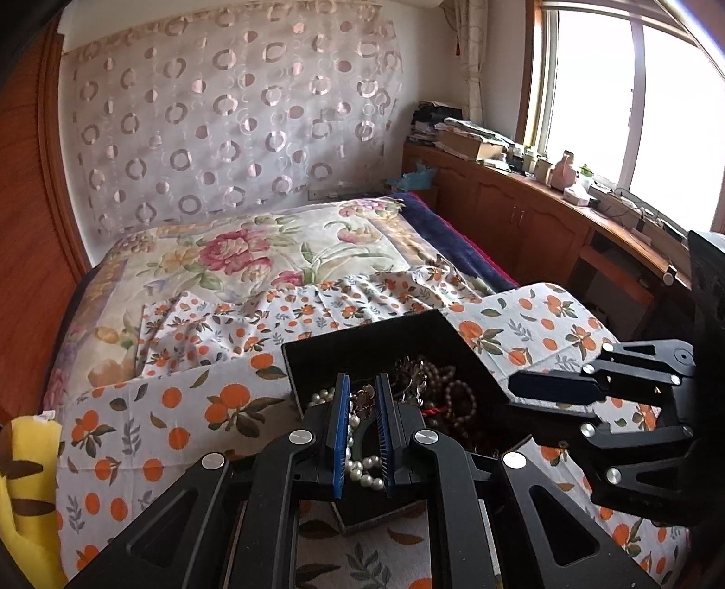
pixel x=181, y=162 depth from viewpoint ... 1.41 m.
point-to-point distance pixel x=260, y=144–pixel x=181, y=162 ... 0.54 m.
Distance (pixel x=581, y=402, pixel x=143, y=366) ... 0.72 m.
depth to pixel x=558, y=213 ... 1.06 m.
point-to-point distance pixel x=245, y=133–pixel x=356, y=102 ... 0.77 m.
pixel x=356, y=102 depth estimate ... 1.64 m.
